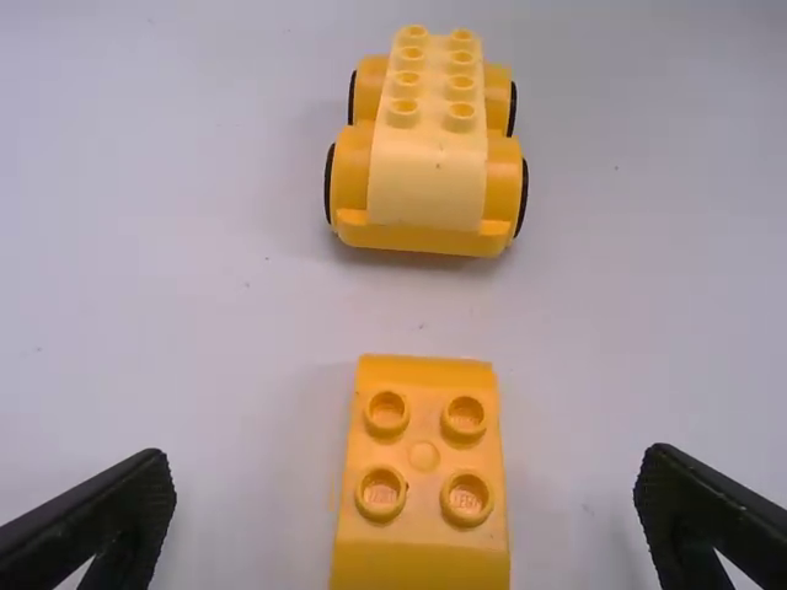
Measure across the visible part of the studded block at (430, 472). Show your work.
Real span ≈ 3.1 cm
Edges: (343, 472), (504, 472)
Span in the image = 504 - 343 = 161 px
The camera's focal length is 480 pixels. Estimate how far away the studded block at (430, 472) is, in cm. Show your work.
Distance = focal length · real span / span in the image = 480 · 3.1 / 161 = 9.2 cm
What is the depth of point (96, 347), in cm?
13.2
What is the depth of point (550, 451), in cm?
11.9
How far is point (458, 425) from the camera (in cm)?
9.9
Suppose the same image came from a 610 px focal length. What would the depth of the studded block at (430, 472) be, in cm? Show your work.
Distance = focal length · real span / span in the image = 610 · 3.1 / 161 = 11.7 cm
